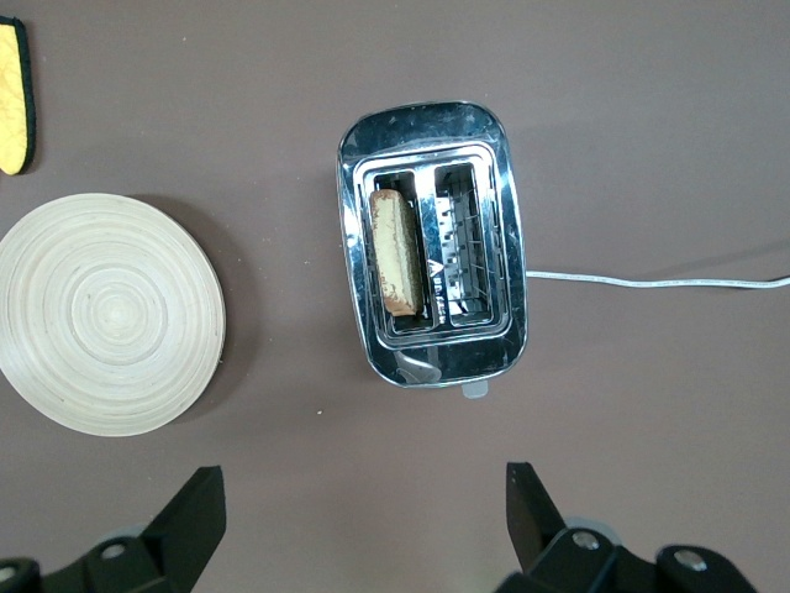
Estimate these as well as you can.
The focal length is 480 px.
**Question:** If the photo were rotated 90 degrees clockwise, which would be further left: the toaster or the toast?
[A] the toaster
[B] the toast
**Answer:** [B]

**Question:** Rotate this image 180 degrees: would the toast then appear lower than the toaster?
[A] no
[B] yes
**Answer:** [A]

